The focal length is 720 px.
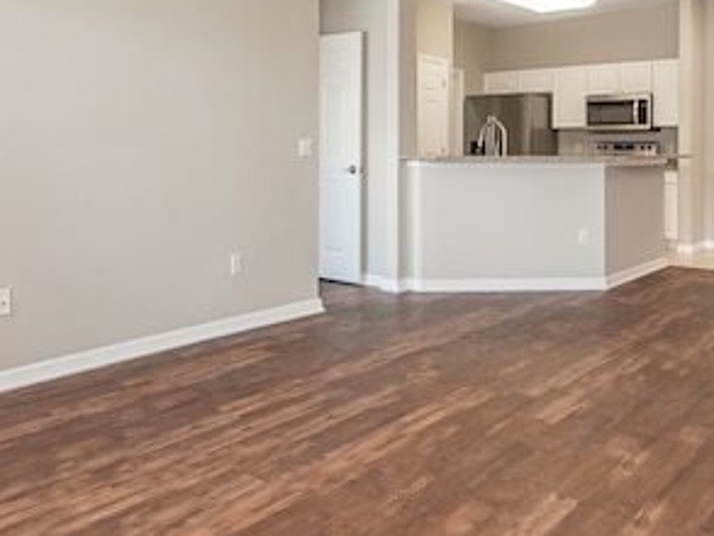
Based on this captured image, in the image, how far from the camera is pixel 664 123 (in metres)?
7.75

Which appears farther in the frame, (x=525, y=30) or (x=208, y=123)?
(x=525, y=30)

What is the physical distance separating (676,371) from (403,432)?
1562 mm

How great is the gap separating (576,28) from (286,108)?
17.4ft

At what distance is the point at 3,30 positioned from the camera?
3.10 meters

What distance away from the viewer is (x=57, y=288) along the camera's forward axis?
11.4ft

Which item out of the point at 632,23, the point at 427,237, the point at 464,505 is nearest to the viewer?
the point at 464,505

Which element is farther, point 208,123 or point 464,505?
point 208,123

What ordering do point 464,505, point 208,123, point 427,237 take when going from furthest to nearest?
point 427,237 → point 208,123 → point 464,505

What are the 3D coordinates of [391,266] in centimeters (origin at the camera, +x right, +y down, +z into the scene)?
(26, -4, 554)

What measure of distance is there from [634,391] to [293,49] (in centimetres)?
276

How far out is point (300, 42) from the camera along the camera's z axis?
4.48m

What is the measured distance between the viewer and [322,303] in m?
5.08

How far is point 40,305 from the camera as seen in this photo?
342 centimetres

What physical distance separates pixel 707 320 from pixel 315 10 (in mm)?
3174

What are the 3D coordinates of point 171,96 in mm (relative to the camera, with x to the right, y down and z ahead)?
(-1005, -946, 3814)

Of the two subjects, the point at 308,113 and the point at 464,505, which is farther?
the point at 308,113

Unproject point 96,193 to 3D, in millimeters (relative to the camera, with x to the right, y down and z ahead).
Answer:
(-1294, -386, 3552)

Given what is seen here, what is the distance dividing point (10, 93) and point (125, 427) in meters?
1.56

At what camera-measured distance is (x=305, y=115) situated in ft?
15.1

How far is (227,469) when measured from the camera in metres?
2.57

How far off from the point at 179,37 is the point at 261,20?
2.07 ft

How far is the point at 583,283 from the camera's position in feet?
18.4
